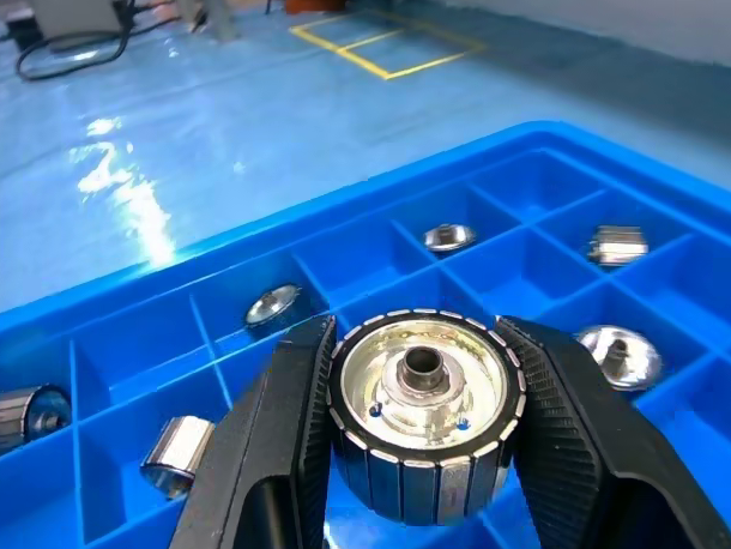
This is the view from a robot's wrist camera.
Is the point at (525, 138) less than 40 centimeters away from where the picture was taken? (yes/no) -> yes
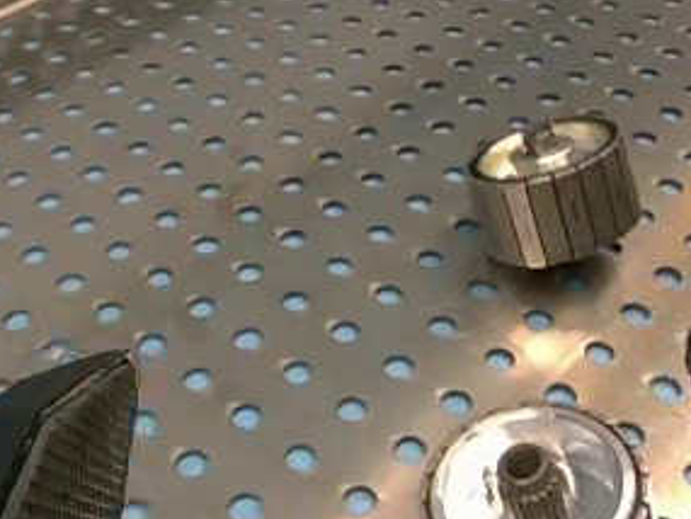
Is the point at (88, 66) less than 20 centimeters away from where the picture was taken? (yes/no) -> no
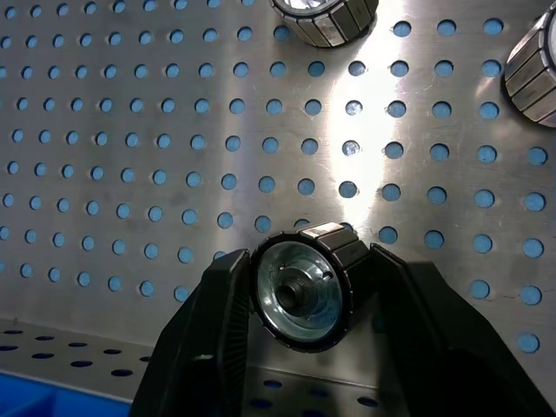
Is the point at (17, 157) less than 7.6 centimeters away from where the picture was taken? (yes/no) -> no
